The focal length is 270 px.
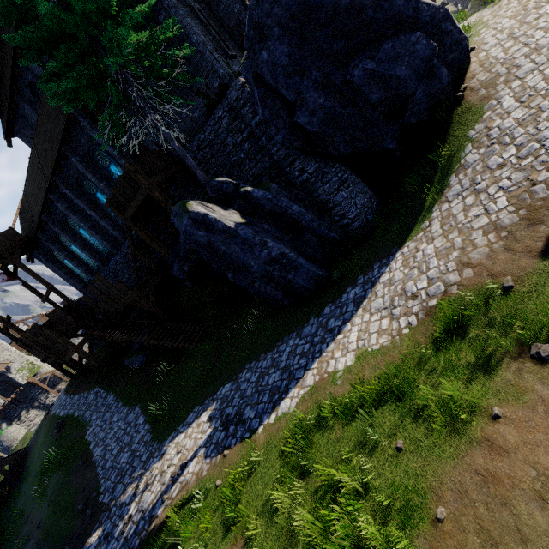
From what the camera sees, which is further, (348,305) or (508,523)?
(348,305)

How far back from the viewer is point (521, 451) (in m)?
3.79

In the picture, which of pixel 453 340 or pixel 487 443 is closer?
pixel 487 443

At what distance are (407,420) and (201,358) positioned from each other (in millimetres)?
11260

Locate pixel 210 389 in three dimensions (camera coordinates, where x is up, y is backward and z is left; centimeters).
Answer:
(-489, -1173, 273)

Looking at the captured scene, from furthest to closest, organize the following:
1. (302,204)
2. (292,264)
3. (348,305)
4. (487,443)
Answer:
1. (302,204)
2. (292,264)
3. (348,305)
4. (487,443)

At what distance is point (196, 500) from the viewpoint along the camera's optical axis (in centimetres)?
751

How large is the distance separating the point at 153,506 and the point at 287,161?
13.3 m

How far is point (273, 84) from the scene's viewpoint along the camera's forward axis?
30.0ft

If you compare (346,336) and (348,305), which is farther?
(348,305)

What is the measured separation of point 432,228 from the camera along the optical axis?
8.01 meters

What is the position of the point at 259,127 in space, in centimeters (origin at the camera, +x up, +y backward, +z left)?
(626, -1167, 64)

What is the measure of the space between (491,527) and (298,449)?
3.51 meters

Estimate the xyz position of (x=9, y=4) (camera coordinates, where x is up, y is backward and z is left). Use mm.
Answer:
(8408, -8555, 8274)

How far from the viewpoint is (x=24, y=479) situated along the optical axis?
20.9 m

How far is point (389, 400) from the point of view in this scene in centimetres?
569

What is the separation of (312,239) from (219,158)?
251 inches

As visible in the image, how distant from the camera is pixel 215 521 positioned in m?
6.55

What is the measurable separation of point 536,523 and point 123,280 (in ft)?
83.0

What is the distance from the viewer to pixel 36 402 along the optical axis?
44188 millimetres

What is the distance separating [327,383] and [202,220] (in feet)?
23.7

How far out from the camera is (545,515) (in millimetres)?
3256

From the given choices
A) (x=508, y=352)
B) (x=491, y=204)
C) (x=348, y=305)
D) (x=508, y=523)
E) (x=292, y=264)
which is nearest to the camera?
(x=508, y=523)
